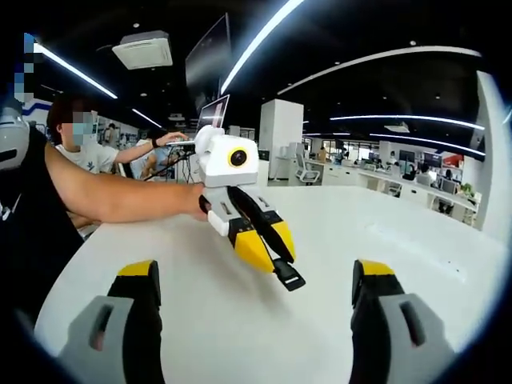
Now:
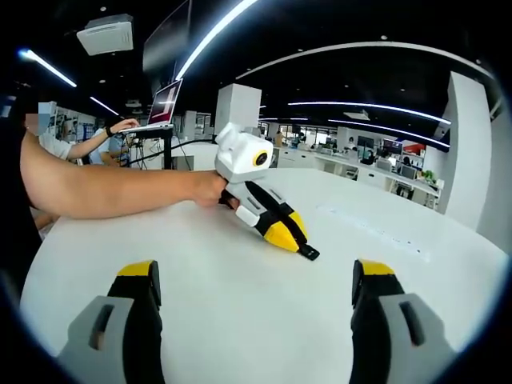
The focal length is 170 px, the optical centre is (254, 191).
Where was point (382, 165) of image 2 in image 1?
[421, 179]
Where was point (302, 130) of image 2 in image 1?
[344, 146]
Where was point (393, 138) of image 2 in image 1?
[432, 150]
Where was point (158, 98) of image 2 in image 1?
[204, 112]
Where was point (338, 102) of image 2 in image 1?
[378, 115]
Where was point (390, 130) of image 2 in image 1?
[429, 142]
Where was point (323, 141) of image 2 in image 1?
[366, 156]
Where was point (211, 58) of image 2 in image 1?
[251, 74]
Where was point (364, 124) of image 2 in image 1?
[404, 137]
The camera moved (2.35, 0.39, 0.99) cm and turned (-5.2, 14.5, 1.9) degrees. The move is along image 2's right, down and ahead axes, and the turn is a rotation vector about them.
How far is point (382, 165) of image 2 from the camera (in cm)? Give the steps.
Match in image 1: (421, 179)
Lens distortion: too large to triangulate
Estimated depth ≈ 309.2 cm
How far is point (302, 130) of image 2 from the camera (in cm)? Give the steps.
Match in image 1: (344, 146)
Lens distortion: too large to triangulate
Estimated depth ≈ 515.4 cm
